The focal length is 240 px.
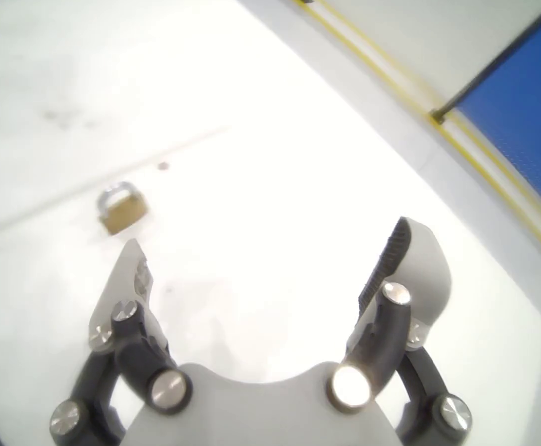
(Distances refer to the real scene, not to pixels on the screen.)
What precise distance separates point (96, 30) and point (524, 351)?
82.5 cm

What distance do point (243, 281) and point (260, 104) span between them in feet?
0.910

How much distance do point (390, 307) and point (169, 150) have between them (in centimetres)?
29.8

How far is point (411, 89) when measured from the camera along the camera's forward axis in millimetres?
1736

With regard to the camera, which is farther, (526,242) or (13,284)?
(526,242)

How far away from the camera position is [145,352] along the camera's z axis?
2.75 inches

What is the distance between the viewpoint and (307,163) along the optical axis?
1.162 feet

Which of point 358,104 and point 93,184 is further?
point 358,104

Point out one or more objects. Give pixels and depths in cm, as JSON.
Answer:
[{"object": "padlock", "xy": [122, 208], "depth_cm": 22.0}]

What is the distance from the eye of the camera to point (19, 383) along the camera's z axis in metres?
0.168

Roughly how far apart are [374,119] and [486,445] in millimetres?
1618

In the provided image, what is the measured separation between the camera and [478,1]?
4.096 ft

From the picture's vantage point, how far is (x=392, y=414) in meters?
0.245

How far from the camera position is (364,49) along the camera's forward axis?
5.840 ft

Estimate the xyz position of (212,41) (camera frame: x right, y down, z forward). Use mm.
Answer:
(-100, -316, 405)

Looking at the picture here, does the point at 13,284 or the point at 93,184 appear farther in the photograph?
the point at 93,184

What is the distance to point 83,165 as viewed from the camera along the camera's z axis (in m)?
0.255

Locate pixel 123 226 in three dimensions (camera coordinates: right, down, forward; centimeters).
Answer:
(-14.8, 0.4, 23.6)
